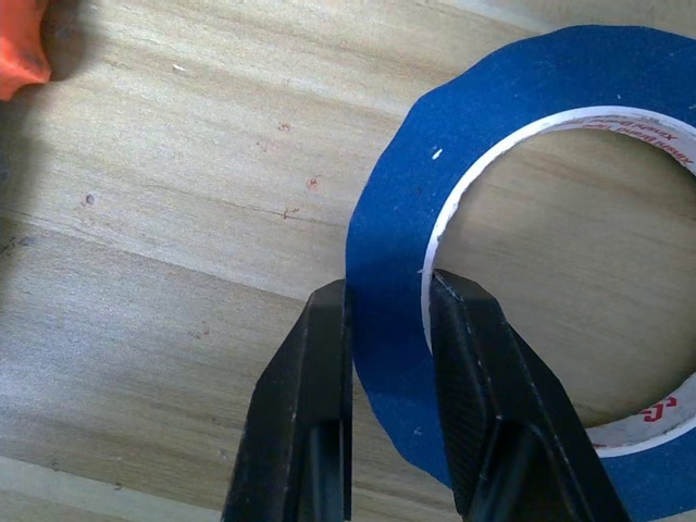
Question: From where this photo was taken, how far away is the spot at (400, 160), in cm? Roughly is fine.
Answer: 10 centimetres.

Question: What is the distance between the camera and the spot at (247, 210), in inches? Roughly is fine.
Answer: 4 inches.

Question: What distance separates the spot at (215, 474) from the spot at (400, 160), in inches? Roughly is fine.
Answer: 4 inches.

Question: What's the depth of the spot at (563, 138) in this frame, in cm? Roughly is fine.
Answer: 11 centimetres.

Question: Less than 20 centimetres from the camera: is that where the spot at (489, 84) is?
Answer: Yes.

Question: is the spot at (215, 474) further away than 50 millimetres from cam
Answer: Yes.

